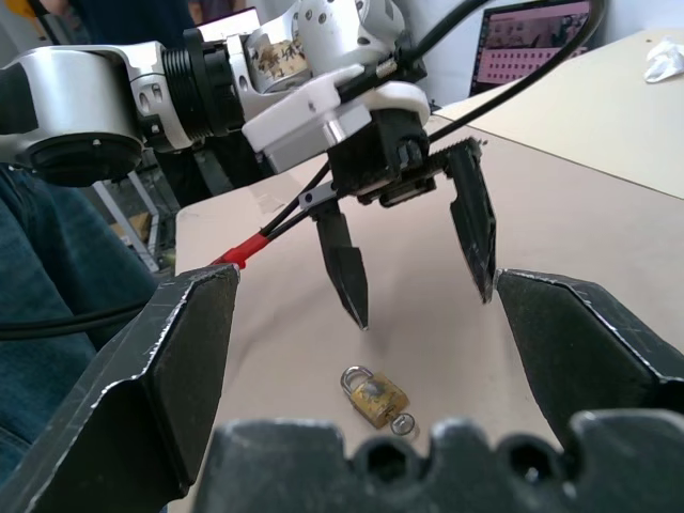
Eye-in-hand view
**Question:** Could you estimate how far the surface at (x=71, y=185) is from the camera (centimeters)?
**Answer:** Approximately 24.3 centimeters.

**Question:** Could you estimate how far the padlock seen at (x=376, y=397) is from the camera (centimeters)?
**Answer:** Approximately 21.6 centimeters.

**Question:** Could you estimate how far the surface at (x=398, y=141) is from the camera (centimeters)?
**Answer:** Approximately 19.8 centimeters.

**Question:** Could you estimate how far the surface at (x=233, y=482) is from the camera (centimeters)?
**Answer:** Approximately 4.6 centimeters.

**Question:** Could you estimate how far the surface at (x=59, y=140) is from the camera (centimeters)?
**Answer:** Approximately 21.1 centimeters.

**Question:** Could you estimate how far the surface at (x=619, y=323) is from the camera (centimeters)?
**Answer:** Approximately 6.6 centimeters.

